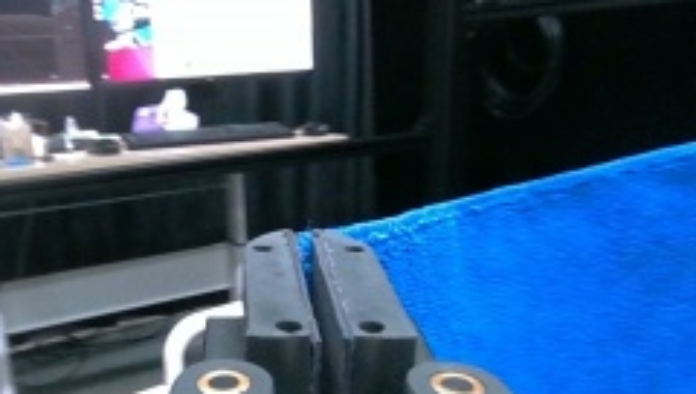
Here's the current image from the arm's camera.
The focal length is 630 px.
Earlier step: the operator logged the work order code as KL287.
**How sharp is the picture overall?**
Rather soft and blurry.

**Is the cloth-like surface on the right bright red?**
No, it's bright blue.

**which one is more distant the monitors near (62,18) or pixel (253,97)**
pixel (253,97)

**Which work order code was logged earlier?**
The work order code logged earlier was KL287.

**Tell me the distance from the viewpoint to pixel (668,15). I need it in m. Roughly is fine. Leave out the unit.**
1.4

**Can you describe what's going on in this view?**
A dark gripper with two nearly closed jaws points forward beside a bright blue, fabric-like surface. Behind it is a desk with a keyboard, some small items and bright screens. Dark curtains and black framing fill much of the background.

